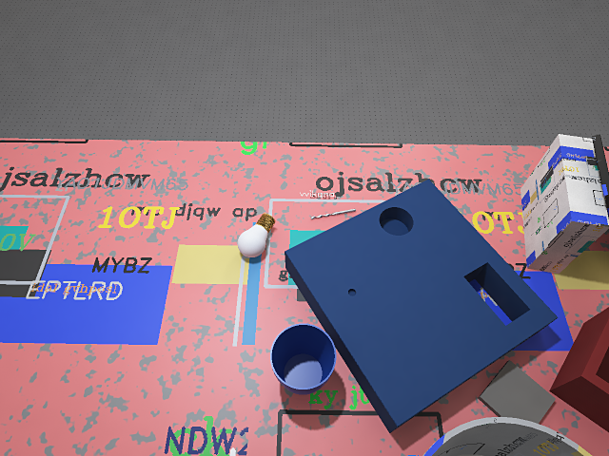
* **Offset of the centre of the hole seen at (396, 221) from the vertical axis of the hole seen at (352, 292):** 0.092 m
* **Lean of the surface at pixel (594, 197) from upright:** 90 deg
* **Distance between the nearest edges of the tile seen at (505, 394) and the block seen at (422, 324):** 0.005 m
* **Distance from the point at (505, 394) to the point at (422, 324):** 0.094 m
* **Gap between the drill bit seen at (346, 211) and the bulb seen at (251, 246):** 0.041 m
